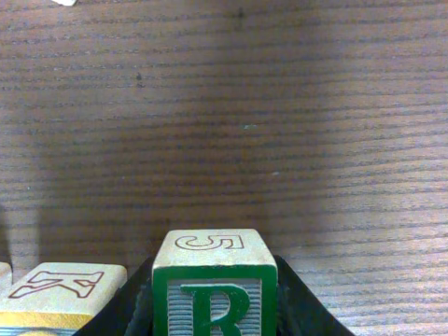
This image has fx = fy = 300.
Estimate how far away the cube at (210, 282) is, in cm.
7.0
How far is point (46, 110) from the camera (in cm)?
9.7
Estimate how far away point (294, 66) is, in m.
0.10
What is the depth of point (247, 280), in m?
0.07
